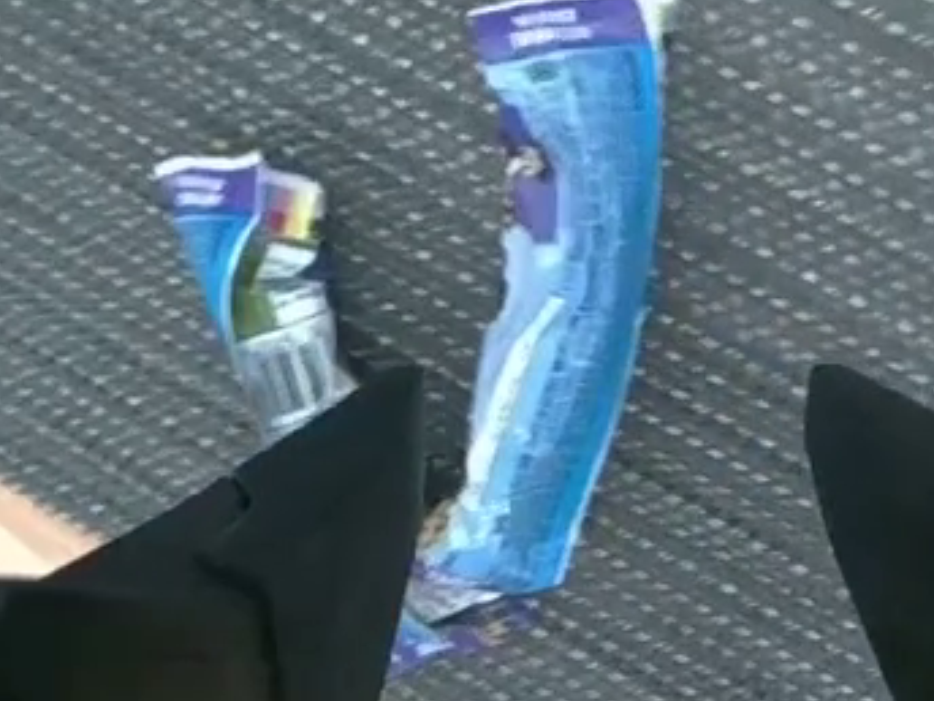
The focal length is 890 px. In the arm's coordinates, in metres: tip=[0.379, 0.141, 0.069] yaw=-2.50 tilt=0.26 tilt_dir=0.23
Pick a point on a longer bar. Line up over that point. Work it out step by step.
Longer bar: pixel (560, 286)
Spot straight below the gripper: (675, 248)
Error right in the picture ≈ -0.018 m
Error up in the picture ≈ 0.000 m
Picture right, in the arm's axes = (cos(yaw), sin(yaw)) = (cos(-2.50), sin(-2.50)) = (-0.801, -0.598)
Picture up, in the arm's axes = (-sin(yaw), cos(yaw)) = (0.598, -0.801)
Move = error right × picture right + error up × picture up = -0.018 × (-0.801, -0.598) + 0.000 × (0.598, -0.801) = (0.014, 0.011) m
New position = tip + move = (0.379, 0.141) + (0.014, 0.011) = (0.393, 0.152) m
Length of the move = √(0.014² + 0.011²) = 0.018 m
Lined up already (within 0.02 m)? 0.018 < 0.02, so yes
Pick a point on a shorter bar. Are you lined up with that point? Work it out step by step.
Shorter bar: pixel (256, 286)
Spot straight below the gripper: (675, 248)
Error right in the picture ≈ -0.081 m
Error up in the picture ≈ -0.006 m
Picture right, in the arm's axes = (cos(yaw), sin(yaw)) = (cos(-2.50), sin(-2.50)) = (-0.801, -0.598)
Picture up, in the arm's axes = (-sin(yaw), cos(yaw)) = (0.598, -0.801)
Move = error right × picture right + error up × picture up = -0.081 × (-0.801, -0.598) + (-0.006) × (0.598, -0.801) = (0.061, 0.053) m
New position = tip + move = (0.379, 0.141) + (0.061, 0.053) = (0.440, 0.194) m
Length of the move = √(0.061² + 0.053²) = 0.081 m
Lined up (within 0.02 m)? 0.081 ≥ 0.02, so no
